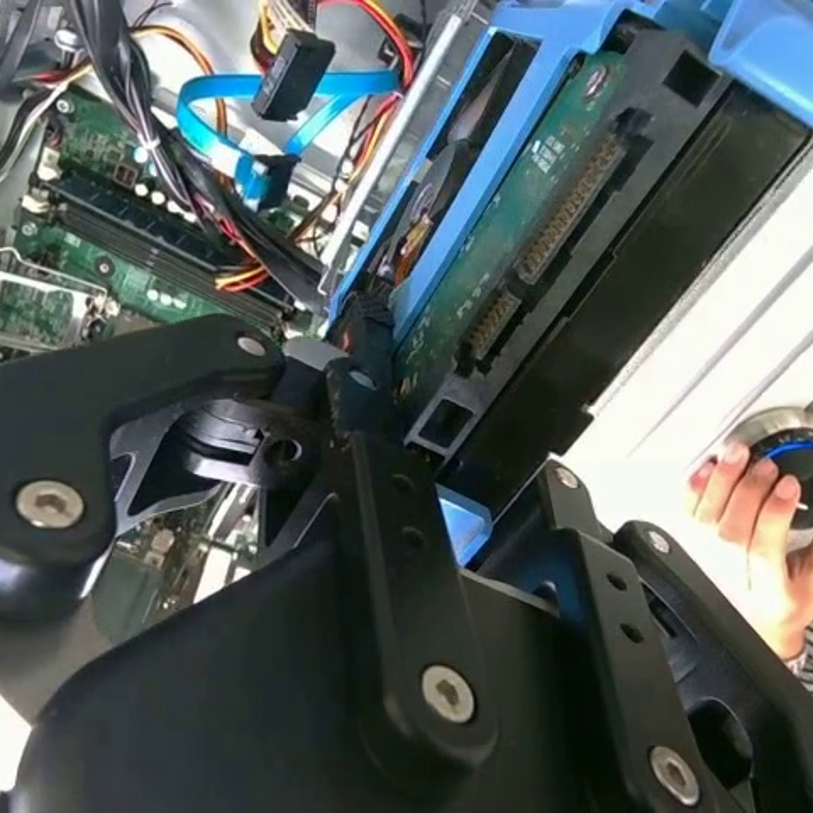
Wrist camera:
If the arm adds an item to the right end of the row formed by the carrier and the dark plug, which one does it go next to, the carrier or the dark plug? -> The carrier.
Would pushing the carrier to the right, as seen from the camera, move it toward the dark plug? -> No.
